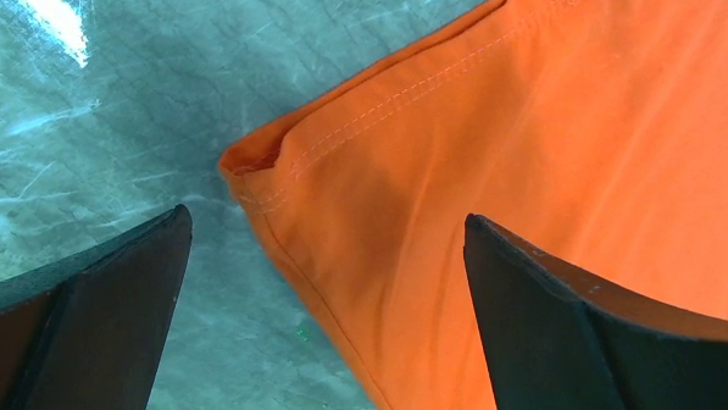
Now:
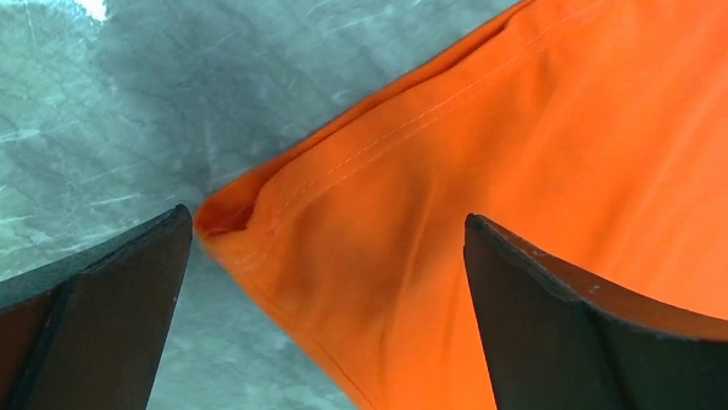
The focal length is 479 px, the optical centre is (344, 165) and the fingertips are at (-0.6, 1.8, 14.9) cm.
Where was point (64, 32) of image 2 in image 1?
[122, 17]
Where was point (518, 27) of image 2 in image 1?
[516, 4]
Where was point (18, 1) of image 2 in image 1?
out of view
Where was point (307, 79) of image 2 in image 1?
[334, 66]
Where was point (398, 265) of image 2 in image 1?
[400, 223]
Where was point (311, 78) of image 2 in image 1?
[337, 65]
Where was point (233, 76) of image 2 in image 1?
[269, 61]
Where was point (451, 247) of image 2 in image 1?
[448, 208]
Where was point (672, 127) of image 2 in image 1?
[639, 106]
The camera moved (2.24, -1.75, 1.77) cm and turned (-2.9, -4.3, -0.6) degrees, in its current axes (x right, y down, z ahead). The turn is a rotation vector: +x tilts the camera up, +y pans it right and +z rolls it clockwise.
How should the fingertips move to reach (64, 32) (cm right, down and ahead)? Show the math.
In image 1: (122, 17)
Lens distortion: small
Without the rotation = (122, 17) rotated by (2.9, 4.3, 0.6) degrees = (163, -7)
Disparity in x = 163 - 64 = 99 px
Pixels from centre = 163 - 344 = -181 px
Depth = (focal length * move right - pixels from centre * move ahead) / disparity = (479 * 2.24 - (-181) * 1.77) / 99 = (1072.96 - (-320.37)) / 99 = 1393.33 / 99 = 14.1 cm
Right of the camera = (x - centre x) * depth / focal length = (64 - 344) * 14.1 / 479 = -8.2 cm
Down from the camera = (y - centre y) * depth / focal length = (32 - 165) * 14.1 / 479 = -3.9 cm
Offset = (right, down, depth) - fingertips = (-8.2, -3.9, 14.1) - (-0.6, 1.8, 14.9) = (-7.6, -5.7, -0.8) cm
Between the fingers? no
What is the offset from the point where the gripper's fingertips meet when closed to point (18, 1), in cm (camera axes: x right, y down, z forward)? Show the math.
In image 1: out of view, so can't triangulate
Depth by eye ~ 13.4 cm
Right of the camera = (x - centre x) * depth / focal length = (18 - 344) * 13.4 / 479 = -9.1 cm
Down from the camera = (y - centre y) * depth / focal length = (1 - 165) * 13.4 / 479 = -4.6 cm
Offset = (right, down, depth) - fingertips = (-9.1, -4.6, 13.4) - (-0.6, 1.8, 14.9) = (-8.5, -6.4, -1.5) cm
Between the fingers? no
